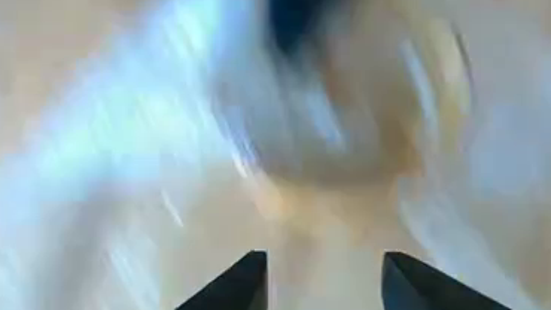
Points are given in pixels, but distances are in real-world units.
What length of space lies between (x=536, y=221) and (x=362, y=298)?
10.1 cm

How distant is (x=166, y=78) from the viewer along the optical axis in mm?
268

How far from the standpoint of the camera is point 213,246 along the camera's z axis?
247 millimetres

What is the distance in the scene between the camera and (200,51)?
27.1cm

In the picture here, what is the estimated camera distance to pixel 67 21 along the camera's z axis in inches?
10.85

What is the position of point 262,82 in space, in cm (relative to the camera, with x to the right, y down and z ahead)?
(-0.7, -3.9, 26.7)

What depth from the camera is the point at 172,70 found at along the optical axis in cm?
26.9

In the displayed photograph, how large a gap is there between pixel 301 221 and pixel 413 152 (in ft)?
0.230

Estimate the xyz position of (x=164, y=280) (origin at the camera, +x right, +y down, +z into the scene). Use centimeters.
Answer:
(-5.7, 6.4, 24.3)

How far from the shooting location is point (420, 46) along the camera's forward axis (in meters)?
0.271

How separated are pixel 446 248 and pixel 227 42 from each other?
6.36 inches

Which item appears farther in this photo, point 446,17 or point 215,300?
point 446,17

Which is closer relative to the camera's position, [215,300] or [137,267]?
[215,300]

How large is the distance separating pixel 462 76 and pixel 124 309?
0.715 feet

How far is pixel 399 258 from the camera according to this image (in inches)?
3.88

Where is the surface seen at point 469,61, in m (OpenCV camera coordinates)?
(0.107, -0.051, 0.268)

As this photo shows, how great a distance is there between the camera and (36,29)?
0.275m

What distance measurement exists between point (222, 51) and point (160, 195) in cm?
8.6

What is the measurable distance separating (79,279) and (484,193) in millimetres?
216

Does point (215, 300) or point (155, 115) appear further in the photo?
point (155, 115)

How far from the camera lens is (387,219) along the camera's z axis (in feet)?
0.818
